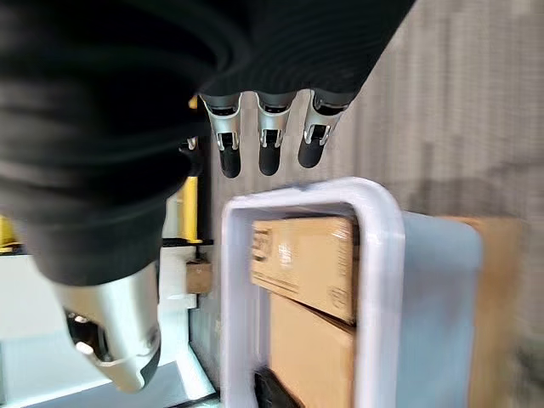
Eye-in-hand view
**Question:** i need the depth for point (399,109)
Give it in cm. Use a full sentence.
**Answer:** The depth of point (399,109) is 65.7 centimetres.

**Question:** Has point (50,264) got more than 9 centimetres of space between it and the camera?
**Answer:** nope

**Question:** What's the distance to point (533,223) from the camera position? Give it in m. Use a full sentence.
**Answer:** The camera sees point (533,223) at a depth of 0.457 metres.

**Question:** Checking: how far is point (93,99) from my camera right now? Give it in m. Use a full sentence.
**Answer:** The distance between the lens and point (93,99) is 0.045 metres.

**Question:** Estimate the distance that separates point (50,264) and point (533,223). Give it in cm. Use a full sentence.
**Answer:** Taking depth into account, point (50,264) and point (533,223) are 65.2 centimetres apart.

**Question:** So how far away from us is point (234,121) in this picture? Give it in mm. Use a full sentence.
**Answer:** Point (234,121) has a depth from the camera of 141 millimetres.

